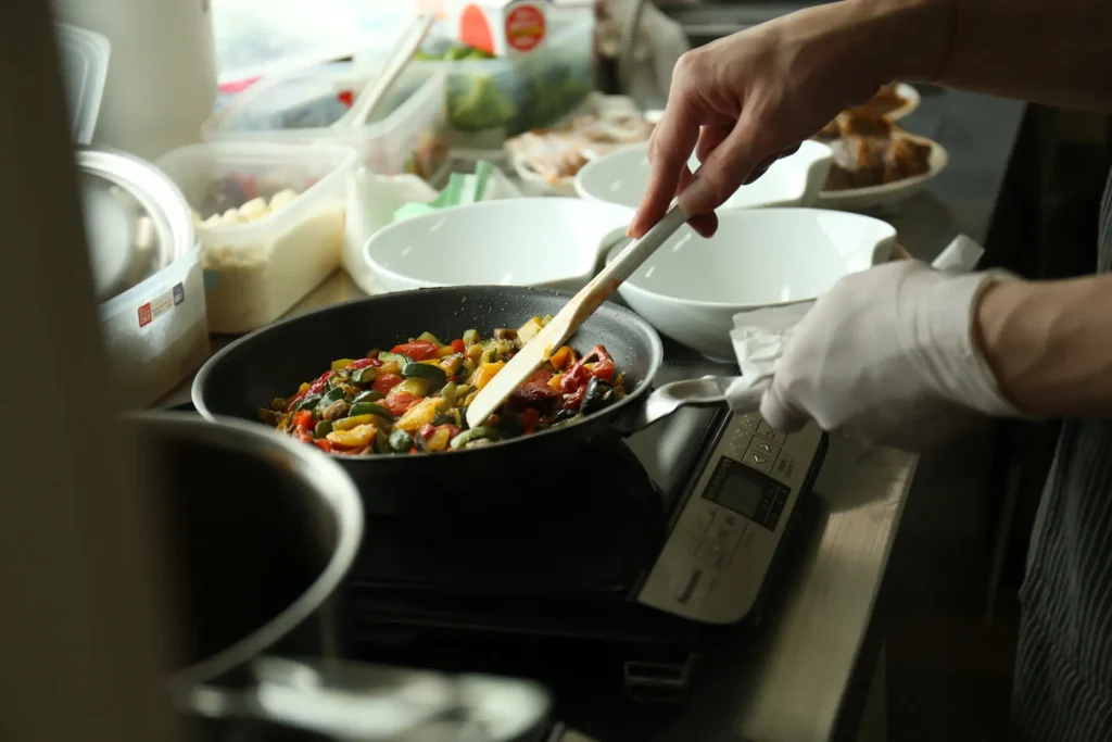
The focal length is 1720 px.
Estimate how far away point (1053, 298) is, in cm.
81.8
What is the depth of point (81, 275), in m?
0.498
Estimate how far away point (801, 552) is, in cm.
97.6
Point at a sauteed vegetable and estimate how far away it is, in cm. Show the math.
Location: (443, 397)
Edge pixels: (263, 416), (619, 376)
Apparent span = sqrt((619 - 263)^2 + (416 - 376)^2) = 358 px
Actual span: about 21.3 cm
Distance from the camera = focal length * actual span / apparent span = 1720 * 21.3 / 358 = 102.3 cm
